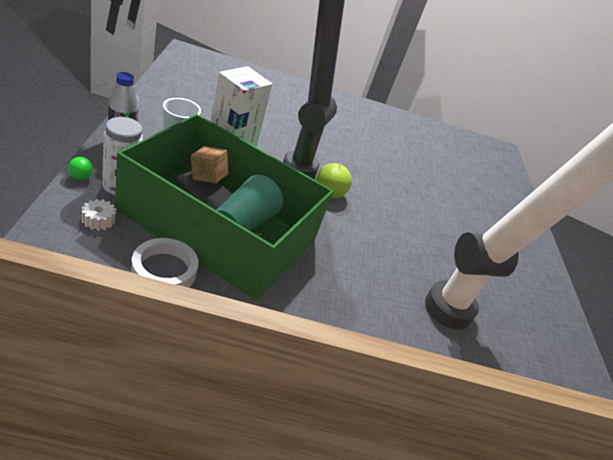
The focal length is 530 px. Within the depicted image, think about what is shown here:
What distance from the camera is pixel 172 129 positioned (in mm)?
928

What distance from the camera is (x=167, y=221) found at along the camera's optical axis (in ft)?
2.800

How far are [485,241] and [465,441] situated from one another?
390 mm

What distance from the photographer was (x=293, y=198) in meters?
0.961

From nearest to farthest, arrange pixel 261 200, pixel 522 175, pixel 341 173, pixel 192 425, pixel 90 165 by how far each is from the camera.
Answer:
pixel 192 425 < pixel 261 200 < pixel 90 165 < pixel 341 173 < pixel 522 175

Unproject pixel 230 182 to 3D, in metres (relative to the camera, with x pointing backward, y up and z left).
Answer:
(-1.017, 0.093, 0.147)

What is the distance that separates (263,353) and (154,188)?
46.7 centimetres

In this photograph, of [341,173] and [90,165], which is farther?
[341,173]

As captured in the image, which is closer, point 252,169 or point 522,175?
point 252,169

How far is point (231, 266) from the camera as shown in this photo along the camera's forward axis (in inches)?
32.69

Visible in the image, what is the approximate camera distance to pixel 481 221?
1193 millimetres

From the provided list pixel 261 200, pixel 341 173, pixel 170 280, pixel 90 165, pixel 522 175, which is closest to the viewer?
pixel 170 280

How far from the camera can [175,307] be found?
0.418 metres

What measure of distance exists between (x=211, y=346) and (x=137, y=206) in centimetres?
49.1

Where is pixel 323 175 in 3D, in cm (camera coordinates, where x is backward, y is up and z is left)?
(-106.6, 10.9, -3.5)

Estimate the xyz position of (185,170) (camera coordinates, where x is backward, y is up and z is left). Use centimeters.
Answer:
(-103.6, 11.7, 23.8)

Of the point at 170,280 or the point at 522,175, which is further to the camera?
the point at 522,175

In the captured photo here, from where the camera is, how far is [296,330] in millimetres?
429

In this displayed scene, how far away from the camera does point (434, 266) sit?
3.372 ft

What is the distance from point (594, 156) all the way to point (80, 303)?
0.588 meters

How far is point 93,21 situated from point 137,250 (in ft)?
7.257

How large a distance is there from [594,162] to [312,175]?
0.586 m

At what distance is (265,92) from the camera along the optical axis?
973mm
